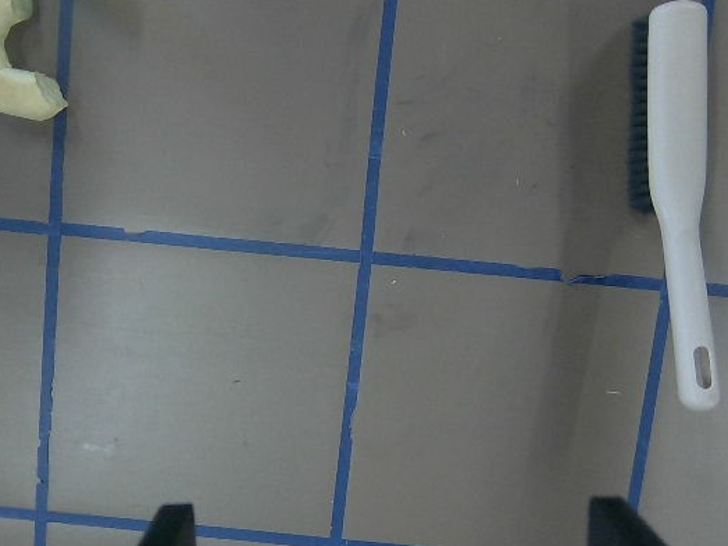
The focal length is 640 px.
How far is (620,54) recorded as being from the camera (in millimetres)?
491

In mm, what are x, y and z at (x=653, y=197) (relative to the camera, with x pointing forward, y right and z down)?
(460, 205, -53)

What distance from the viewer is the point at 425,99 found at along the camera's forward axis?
493 millimetres

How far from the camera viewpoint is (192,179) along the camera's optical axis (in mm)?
497

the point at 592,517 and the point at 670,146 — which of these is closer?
the point at 592,517

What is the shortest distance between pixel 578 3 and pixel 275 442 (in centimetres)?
41.4

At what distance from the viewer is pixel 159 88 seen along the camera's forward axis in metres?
0.489

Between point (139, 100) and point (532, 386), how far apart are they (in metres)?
0.382

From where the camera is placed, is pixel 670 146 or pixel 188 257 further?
pixel 188 257

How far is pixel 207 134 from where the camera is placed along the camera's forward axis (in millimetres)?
493

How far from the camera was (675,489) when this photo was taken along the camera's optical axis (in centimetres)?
53.1

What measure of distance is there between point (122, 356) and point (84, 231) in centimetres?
10.4

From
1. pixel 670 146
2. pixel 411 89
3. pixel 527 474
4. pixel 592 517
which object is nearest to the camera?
pixel 592 517

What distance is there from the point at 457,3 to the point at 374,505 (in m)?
0.401

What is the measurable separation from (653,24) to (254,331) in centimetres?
36.4

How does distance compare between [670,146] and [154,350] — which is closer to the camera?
[670,146]

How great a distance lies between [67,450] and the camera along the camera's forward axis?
0.520 m

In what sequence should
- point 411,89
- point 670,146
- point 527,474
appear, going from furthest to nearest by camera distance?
point 527,474 > point 411,89 > point 670,146

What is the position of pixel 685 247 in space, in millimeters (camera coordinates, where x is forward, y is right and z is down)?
(445, 219, -17)

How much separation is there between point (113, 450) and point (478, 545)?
0.312 meters

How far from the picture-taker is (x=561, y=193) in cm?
50.4

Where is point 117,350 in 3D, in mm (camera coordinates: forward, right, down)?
(511, -198, 63)

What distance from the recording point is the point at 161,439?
1.705 feet
